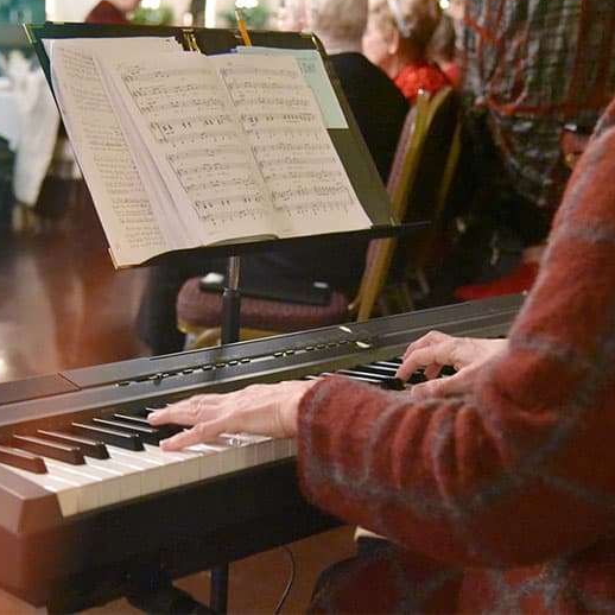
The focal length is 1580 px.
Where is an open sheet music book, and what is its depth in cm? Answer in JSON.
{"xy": [197, 146], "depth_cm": 202.8}
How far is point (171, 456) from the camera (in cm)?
168.7
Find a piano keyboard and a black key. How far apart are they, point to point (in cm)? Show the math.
Piano keyboard: pixel (103, 463), depth ≈ 167.3 cm
Black key: pixel (49, 449), depth ≈ 170.5 cm
Offset across the image ≈ 6.2 cm
Depth offset = 170.5 - 167.3 = 3.2 cm
Distance = √(offset across the image² + depth offset²) = √(6.2² + 3.2²) = 7.0 cm
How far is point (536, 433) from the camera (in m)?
1.47
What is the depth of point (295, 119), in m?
2.17
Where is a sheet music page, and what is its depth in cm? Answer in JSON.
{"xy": [108, 146], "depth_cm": 196.4}
